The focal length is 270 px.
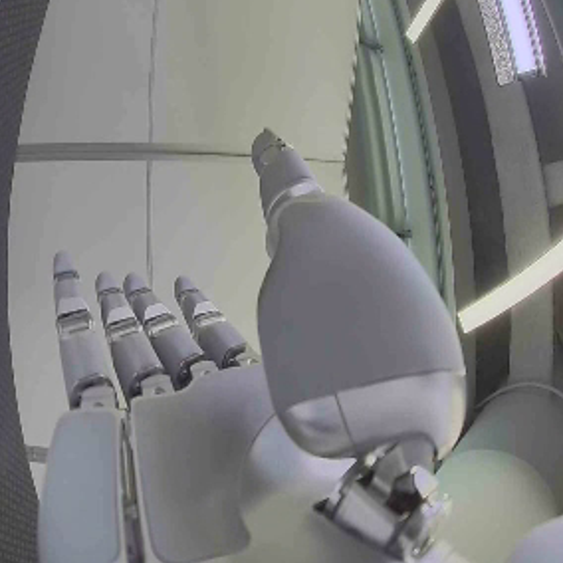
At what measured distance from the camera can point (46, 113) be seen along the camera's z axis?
2.044 ft

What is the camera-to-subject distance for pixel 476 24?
142.1 centimetres

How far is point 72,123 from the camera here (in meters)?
0.673

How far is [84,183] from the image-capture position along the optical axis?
2.401ft

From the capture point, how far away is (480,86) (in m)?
1.589

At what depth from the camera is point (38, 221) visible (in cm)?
66.5

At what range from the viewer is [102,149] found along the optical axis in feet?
2.428

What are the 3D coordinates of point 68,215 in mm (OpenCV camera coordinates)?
(-715, -143, 721)

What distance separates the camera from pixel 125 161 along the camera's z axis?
2.539 feet

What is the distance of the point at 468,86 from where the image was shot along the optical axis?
1.671m
